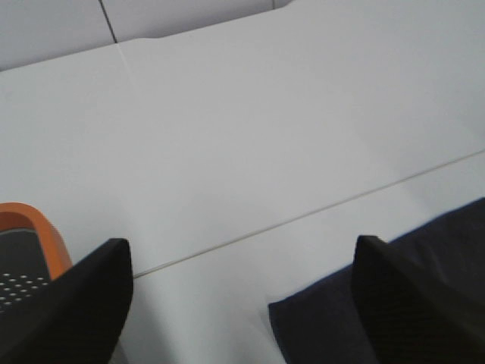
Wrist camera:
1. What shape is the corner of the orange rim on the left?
Rounded
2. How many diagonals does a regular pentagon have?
Five
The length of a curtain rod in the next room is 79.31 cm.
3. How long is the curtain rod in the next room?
The curtain rod in the next room is 79.31 cm long.
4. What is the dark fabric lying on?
A white tabletop
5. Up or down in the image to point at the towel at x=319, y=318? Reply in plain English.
Go down.
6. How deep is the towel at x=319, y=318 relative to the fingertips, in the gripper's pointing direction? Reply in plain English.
0.226 meters along the approach axis.
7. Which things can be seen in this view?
White table, dark cloth, orange-rimmed object, black gripper fingers
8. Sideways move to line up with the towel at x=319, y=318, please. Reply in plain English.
Around 0.090 meters right.
